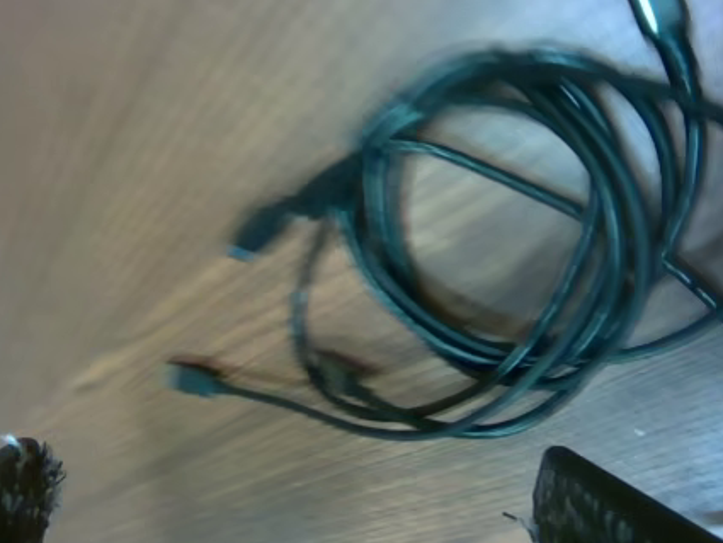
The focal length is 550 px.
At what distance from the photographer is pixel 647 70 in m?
0.169

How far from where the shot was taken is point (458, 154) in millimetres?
196

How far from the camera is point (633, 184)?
173mm

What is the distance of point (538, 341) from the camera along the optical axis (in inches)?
7.72

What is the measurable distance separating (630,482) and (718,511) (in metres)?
0.025

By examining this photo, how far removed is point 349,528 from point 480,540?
0.064 metres

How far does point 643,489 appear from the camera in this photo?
197mm

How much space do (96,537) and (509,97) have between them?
400 mm

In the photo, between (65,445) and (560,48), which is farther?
(65,445)

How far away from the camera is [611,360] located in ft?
0.625

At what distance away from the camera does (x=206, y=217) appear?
261mm

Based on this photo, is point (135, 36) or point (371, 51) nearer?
point (371, 51)

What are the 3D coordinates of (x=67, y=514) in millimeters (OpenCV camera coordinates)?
(-224, 186, 397)

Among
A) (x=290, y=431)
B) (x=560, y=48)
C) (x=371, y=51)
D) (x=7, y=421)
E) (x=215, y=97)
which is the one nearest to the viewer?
(x=560, y=48)

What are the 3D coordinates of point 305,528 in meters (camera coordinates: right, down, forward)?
(-0.029, 0.130, 0.278)

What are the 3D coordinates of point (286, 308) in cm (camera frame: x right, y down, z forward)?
(-3.5, 1.7, 25.1)

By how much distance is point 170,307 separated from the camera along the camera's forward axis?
0.288 meters

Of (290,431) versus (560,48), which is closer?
(560,48)

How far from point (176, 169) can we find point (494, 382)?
6.92 inches

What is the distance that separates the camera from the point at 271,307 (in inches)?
10.06

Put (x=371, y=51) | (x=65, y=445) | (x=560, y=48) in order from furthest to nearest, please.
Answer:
1. (x=65, y=445)
2. (x=371, y=51)
3. (x=560, y=48)

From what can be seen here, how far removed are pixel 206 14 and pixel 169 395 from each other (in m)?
0.201

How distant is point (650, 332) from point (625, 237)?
0.033 metres
